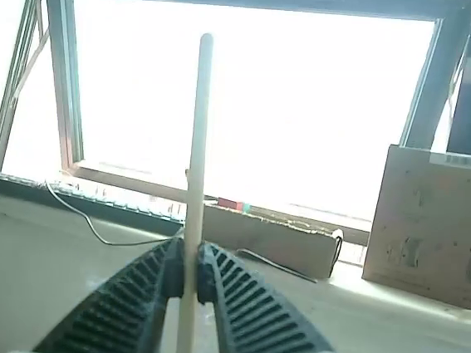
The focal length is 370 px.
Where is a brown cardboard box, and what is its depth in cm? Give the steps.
Pixel: (425, 226)
Endpoints: (416, 293), (435, 153)
Span in the image = √((435 − 416)² + (293 − 153)²) = 141 px
Actual span ≈ 17.9 cm
Depth = focal length × actual span / span in the image = 370 × 17.9 / 141 = 47.0 cm
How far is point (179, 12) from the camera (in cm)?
81.4
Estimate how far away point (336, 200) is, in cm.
83.3
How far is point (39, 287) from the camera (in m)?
0.57
